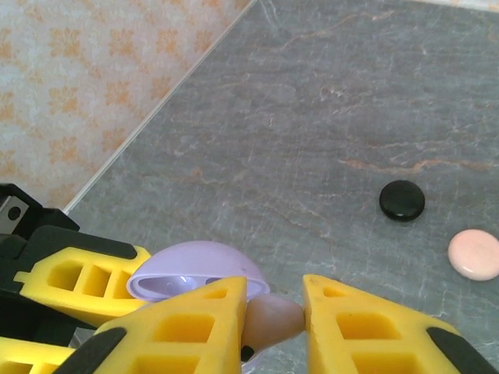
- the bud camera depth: 0.086 m.
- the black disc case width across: 0.048 m.
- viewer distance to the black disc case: 0.378 m.
